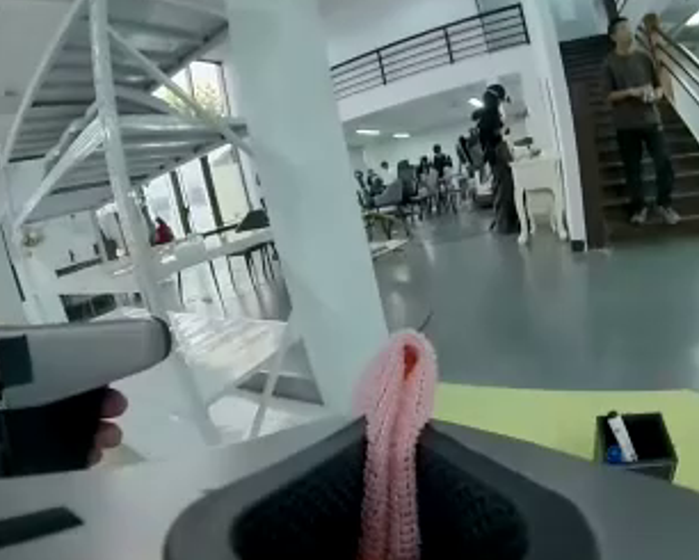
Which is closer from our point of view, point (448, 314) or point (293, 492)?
point (293, 492)

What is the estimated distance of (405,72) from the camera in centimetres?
551.8

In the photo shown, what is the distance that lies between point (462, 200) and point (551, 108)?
2.993 m

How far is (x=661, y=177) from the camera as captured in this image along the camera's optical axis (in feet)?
6.729

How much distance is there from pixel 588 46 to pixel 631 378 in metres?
4.553

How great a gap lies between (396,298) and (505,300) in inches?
30.65

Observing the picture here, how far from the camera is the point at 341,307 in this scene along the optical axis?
1168mm

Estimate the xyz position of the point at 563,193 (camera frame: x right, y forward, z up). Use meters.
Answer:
(1.774, 2.512, 0.714)

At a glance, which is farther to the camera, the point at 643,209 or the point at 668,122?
the point at 668,122

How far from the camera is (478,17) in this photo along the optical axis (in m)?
4.408

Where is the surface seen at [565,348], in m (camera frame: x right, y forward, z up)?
(0.922, 1.322, -0.311)

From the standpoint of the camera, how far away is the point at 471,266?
263.2 centimetres

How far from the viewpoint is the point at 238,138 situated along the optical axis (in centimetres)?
114.6

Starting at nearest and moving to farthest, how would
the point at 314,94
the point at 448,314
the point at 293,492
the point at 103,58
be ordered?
1. the point at 293,492
2. the point at 103,58
3. the point at 314,94
4. the point at 448,314

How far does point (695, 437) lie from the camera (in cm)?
35.2

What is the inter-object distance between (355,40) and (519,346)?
6.467 metres

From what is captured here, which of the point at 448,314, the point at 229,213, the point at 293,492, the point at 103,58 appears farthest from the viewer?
the point at 229,213

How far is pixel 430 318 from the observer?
1987 millimetres

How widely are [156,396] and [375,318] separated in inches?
32.48

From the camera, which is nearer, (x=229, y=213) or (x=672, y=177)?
(x=672, y=177)

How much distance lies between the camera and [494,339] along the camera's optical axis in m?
1.573

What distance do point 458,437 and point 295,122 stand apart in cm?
109.2

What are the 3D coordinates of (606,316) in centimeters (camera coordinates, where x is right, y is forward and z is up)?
(122.8, 141.0, -19.7)
